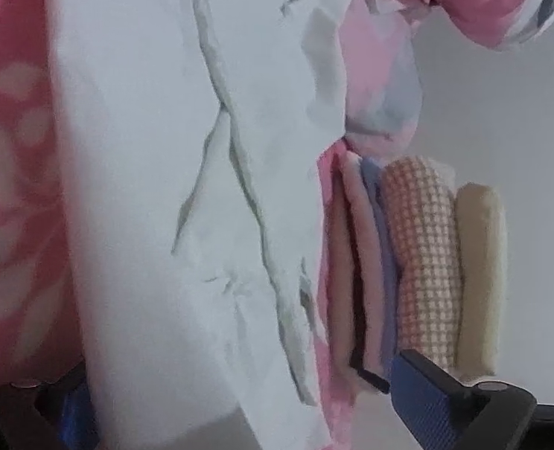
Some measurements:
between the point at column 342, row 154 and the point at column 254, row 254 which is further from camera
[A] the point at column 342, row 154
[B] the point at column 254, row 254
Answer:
[A]
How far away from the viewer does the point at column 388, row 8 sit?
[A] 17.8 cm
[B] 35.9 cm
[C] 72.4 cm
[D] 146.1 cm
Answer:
[C]
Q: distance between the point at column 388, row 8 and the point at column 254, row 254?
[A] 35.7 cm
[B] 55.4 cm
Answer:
[B]
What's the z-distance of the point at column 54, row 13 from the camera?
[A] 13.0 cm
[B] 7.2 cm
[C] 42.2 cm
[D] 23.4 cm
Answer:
[A]
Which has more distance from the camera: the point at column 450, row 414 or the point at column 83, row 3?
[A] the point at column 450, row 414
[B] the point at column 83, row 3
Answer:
[B]
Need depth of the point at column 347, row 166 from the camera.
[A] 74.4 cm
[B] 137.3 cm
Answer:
[A]
